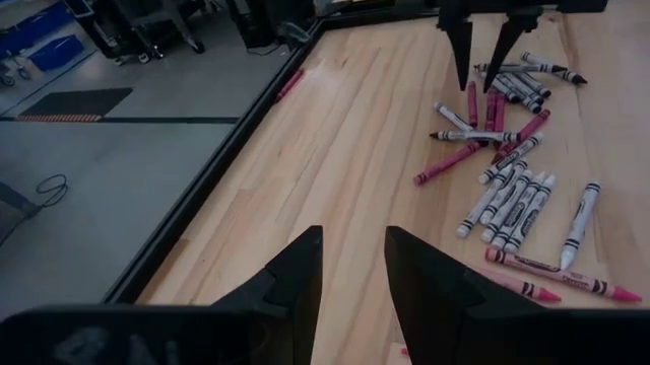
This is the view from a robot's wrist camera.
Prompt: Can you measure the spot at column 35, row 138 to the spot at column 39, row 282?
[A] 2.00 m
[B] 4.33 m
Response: [A]

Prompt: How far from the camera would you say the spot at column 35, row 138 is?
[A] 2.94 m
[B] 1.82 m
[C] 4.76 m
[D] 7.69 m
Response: [A]

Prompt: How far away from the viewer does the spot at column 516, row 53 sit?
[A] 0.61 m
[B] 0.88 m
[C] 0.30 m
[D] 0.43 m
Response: [D]

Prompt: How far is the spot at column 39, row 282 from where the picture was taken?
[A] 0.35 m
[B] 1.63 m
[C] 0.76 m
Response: [B]

